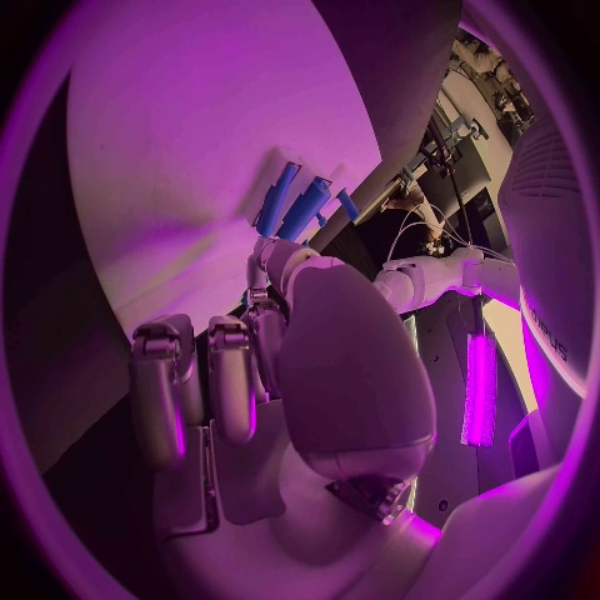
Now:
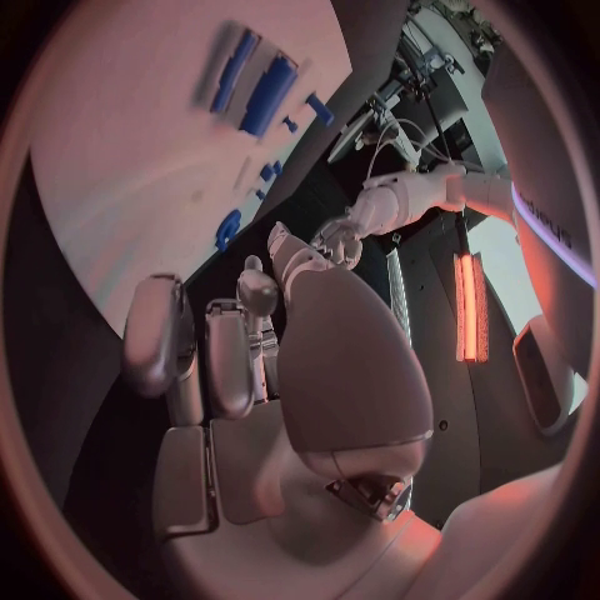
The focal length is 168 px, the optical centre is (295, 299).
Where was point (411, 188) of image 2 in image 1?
[428, 273]
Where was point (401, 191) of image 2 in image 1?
[418, 277]
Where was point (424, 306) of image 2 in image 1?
[437, 378]
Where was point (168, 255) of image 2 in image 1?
[199, 312]
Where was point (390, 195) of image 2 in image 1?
[407, 280]
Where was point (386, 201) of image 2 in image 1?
[403, 286]
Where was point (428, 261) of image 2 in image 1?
[444, 332]
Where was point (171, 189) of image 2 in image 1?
[211, 271]
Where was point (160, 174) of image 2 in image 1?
[204, 263]
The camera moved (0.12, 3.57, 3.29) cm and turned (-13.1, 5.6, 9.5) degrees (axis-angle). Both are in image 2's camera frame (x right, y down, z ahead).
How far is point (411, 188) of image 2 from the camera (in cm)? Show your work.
Same point in image 1: (428, 273)
Lens distortion: too large to triangulate
Estimated depth ≈ 31.4 cm
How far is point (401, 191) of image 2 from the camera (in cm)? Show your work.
Same point in image 1: (418, 277)
Lens distortion: too large to triangulate
Estimated depth ≈ 31.5 cm
